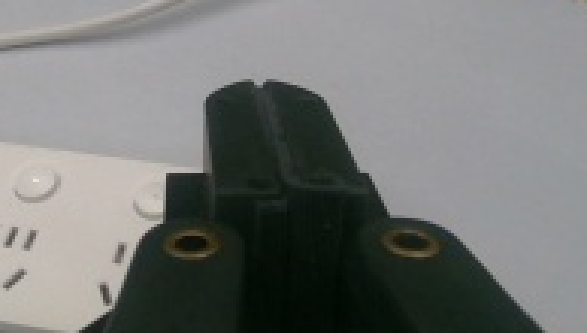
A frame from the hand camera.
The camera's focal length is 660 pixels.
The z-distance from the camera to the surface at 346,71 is 33 cm.
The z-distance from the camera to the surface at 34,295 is 19 cm.
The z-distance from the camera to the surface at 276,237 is 8 cm.
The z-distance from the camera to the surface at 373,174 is 28 cm.
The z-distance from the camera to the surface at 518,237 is 27 cm.
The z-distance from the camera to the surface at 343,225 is 8 cm.
